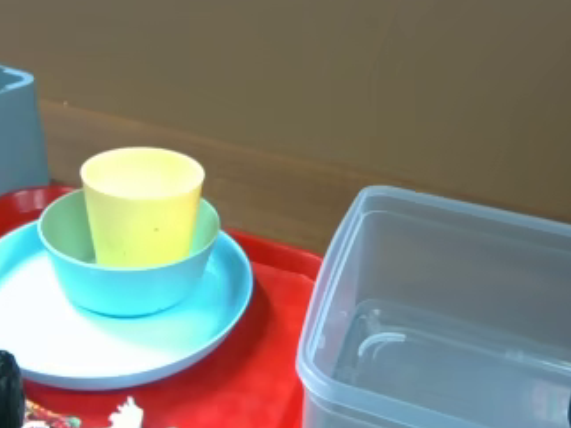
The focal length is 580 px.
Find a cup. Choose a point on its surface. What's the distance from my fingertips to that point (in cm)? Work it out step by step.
Where the fingertips would meet: pixel (295, 380), depth ≈ 9.5 cm
Cup: pixel (144, 181), depth ≈ 36.6 cm
Ahead = object depth − fingertip depth = 36.6 − 9.5 = 27.1 cm
Right of the fingertips ≈ -9.7 cm
Down from the fingertips ≈ -2.7 cm
Straight-line distance = √(ahead² + right² + down²) = √(27.1² + (-9.7)² + (-2.7)²) = 28.9 cm
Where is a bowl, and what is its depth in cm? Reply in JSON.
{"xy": [122, 292], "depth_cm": 34.8}
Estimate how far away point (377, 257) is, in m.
0.38
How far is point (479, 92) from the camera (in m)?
0.56
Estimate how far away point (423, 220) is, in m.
0.36
